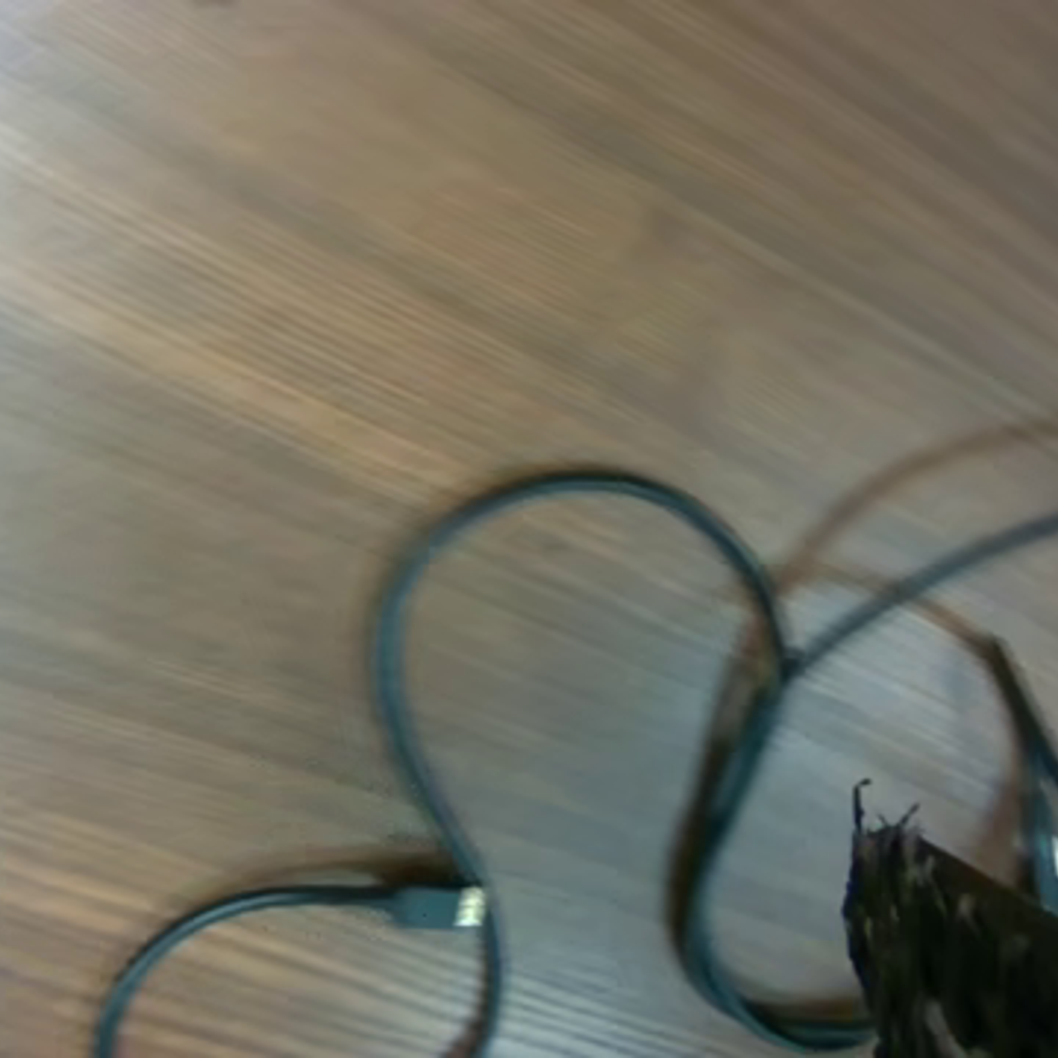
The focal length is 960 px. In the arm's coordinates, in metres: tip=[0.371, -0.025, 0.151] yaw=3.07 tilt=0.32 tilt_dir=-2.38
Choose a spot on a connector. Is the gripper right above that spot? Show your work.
Connector: at (424, 906)
Spot straight below the gripper: (292, 523)
Gap right in the picture ≈ 0.038 m
Gap up in the picture ≈ -0.119 m
Picture right, in the arm's axes = (cos(yaw), sin(yaw)) = (cos(3.07), sin(3.07)) = (-0.997, 0.072)
Picture up, in the arm's axes = (-sin(yaw), cos(yaw)) = (-0.072, -0.997)
Move = gap right × picture right + gap up × picture up = 0.038 × (-0.997, 0.072) + (-0.119) × (-0.072, -0.997) = (-0.029, 0.121) m
Goal = tip + move = (0.371, -0.025) + (-0.029, 0.121) = (0.342, 0.096) m
Distance to move = √((-0.029)² + 0.121²) = 0.124 m
Lined up (within 0.02 m)? 0.124 ≥ 0.02, so no
